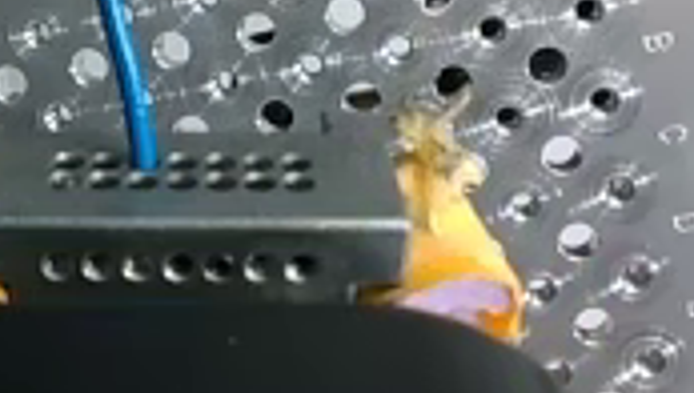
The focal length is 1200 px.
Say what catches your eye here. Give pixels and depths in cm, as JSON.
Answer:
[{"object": "connector", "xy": [174, 214], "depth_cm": 11.0}]

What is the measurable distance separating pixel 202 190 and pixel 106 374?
0.04 m

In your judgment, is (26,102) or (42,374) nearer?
(42,374)

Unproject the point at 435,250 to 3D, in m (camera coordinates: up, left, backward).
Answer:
(-0.005, -0.008, -0.118)

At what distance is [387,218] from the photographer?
11.2 centimetres

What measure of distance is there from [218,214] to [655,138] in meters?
0.18

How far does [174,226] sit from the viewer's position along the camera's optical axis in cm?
10.9

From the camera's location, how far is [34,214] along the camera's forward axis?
10.8 cm

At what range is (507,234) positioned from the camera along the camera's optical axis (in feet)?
0.92

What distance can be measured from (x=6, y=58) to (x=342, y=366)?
0.21 metres

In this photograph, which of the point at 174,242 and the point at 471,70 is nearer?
the point at 174,242

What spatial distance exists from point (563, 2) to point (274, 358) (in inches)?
7.86

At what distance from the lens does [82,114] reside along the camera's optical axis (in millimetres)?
278

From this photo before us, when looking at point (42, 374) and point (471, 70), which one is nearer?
point (42, 374)

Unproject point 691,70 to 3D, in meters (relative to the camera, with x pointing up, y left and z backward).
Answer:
(0.028, -0.073, -0.271)

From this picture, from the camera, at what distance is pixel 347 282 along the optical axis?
4.45 inches

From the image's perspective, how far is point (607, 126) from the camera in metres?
0.28

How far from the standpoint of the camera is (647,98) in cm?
27.3
